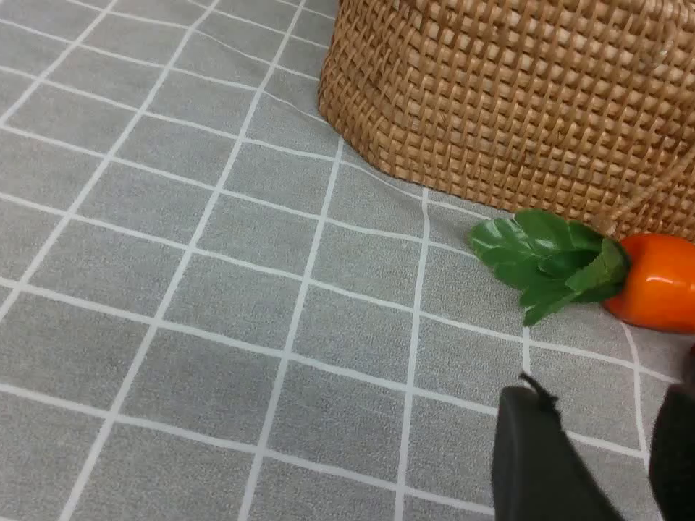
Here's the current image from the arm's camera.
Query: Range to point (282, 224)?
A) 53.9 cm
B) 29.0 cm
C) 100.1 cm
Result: B
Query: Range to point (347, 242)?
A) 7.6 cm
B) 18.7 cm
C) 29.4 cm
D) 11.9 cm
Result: C
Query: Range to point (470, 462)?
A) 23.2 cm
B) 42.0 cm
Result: A
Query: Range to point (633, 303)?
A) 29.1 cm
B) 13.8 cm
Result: A
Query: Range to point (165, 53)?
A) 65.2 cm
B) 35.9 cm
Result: B
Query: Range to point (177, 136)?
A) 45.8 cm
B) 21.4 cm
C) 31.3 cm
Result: C
